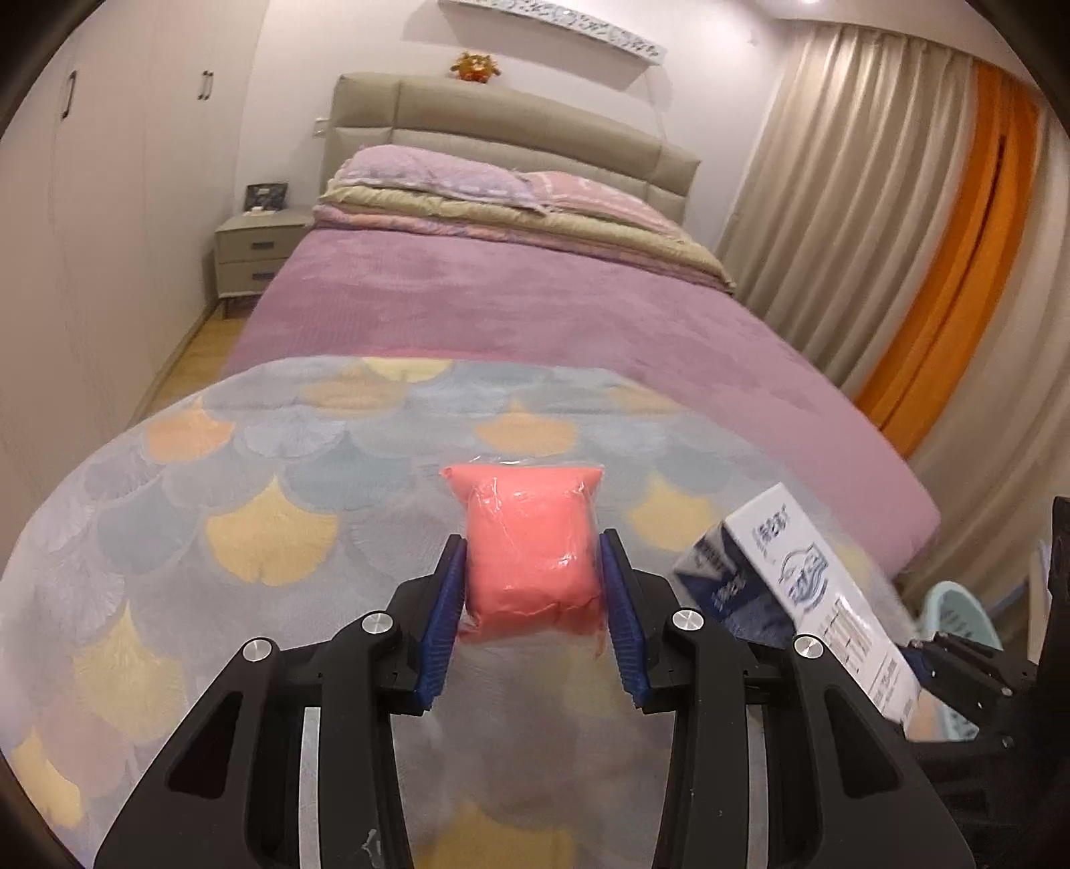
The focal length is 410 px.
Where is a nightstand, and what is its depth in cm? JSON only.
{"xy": [254, 245], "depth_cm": 132.3}
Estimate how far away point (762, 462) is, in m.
0.278
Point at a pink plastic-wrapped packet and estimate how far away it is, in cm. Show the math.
Position in the image: (533, 541)
Edge pixels: (468, 552), (596, 549)
Apparent span = sqrt((596 - 468)^2 + (552 - 549)^2) = 128 px
True span: about 3.7 cm
Distance = focal length * true span / apparent span = 410 * 3.7 / 128 = 11.9 cm
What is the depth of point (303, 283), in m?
0.743
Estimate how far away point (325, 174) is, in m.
1.371
